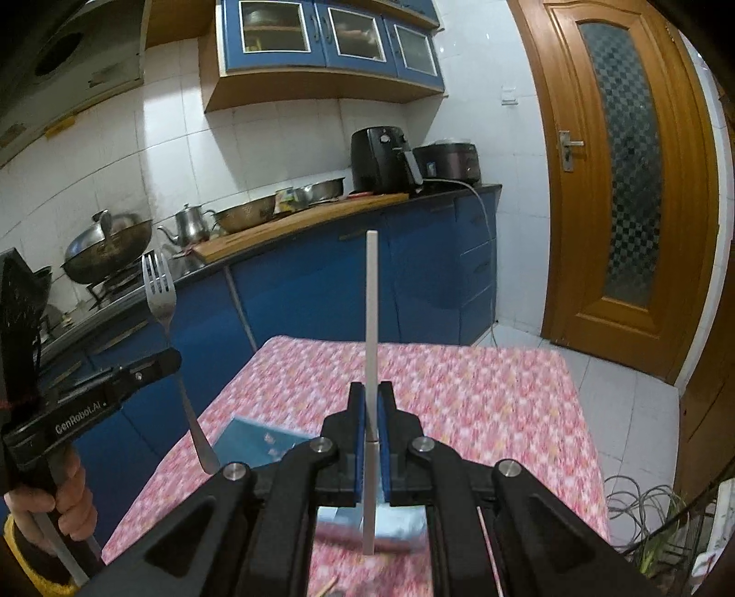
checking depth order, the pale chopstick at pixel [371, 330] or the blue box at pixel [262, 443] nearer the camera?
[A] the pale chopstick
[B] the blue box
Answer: [A]
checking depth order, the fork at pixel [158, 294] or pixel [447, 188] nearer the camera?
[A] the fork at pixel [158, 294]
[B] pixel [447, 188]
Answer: [A]
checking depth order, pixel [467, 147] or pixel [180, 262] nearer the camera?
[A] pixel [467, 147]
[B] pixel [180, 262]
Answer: [B]
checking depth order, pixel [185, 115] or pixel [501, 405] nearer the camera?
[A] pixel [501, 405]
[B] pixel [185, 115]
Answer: [A]
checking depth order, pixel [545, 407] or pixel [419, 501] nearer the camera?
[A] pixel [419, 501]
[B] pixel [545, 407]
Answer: [A]
